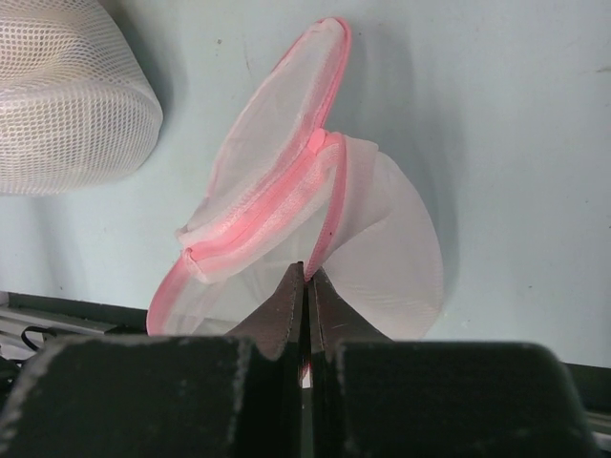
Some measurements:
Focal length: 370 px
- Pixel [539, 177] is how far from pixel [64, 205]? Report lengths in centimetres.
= 52.5
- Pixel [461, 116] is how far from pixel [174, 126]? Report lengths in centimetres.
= 25.5
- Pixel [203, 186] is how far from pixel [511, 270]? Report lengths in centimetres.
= 25.9
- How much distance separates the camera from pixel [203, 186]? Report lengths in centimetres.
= 34.5
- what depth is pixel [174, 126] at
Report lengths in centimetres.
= 35.1
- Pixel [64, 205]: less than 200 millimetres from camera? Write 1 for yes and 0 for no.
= 0
